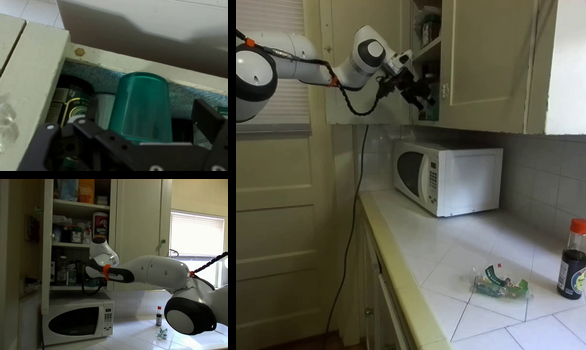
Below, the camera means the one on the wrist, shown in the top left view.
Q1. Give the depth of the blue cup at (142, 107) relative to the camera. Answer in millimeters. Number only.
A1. 184

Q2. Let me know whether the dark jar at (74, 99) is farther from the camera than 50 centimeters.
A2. No

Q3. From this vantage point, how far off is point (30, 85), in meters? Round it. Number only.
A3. 0.16

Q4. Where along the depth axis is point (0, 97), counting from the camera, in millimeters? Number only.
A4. 150

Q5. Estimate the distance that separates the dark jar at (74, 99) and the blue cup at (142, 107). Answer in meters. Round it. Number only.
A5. 0.09

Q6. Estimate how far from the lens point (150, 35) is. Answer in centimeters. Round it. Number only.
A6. 29

